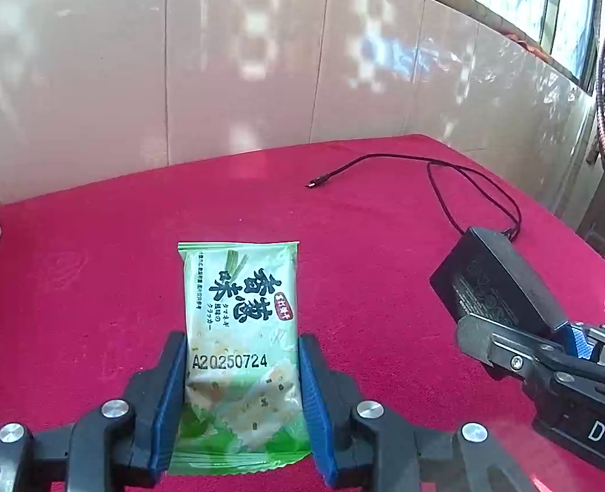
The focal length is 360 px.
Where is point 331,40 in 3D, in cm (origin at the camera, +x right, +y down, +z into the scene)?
(4.7, -26.0, 40.2)

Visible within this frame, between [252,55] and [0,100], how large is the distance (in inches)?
10.64

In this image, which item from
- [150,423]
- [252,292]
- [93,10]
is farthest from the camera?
[93,10]

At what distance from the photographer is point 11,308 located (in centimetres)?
18.6

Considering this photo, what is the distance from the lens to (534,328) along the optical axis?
0.416ft

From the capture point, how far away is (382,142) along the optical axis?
0.523 meters

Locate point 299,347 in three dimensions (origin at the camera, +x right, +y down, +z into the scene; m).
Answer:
(0.000, 0.033, 0.115)

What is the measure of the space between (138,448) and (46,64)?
33.4cm

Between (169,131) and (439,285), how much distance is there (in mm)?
313

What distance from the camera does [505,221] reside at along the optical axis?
0.398m

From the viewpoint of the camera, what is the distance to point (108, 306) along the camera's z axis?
0.691ft

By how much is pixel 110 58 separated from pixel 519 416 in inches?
17.69

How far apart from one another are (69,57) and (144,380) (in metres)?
0.313

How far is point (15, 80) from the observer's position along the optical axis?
0.725 ft

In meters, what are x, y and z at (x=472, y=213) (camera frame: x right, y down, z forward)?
(0.205, -0.038, 0.395)

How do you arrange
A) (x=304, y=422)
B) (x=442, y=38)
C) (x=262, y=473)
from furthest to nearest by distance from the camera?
(x=442, y=38)
(x=262, y=473)
(x=304, y=422)

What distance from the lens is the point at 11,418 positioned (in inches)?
5.16

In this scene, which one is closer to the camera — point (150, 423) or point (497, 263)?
point (150, 423)

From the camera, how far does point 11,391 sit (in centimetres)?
14.3

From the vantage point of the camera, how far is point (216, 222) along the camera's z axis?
0.995 feet

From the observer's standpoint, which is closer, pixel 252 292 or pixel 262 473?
pixel 252 292

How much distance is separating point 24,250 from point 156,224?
0.121m

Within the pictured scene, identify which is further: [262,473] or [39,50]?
[39,50]
